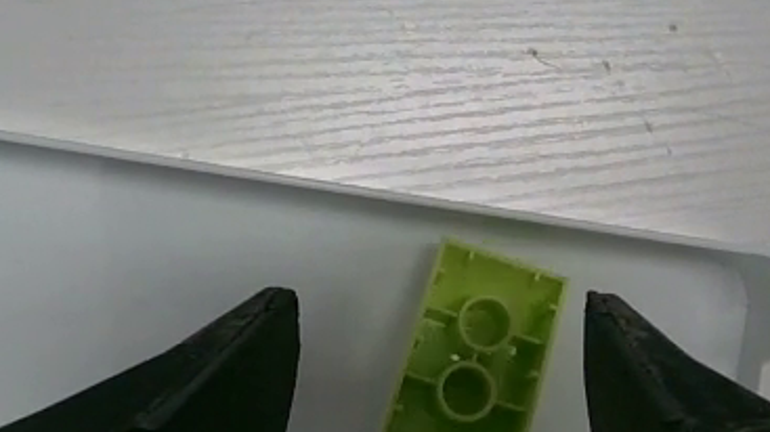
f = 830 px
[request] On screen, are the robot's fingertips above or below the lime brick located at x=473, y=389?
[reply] Above.
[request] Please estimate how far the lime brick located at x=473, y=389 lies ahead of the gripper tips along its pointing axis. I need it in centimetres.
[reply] About 0.6cm.
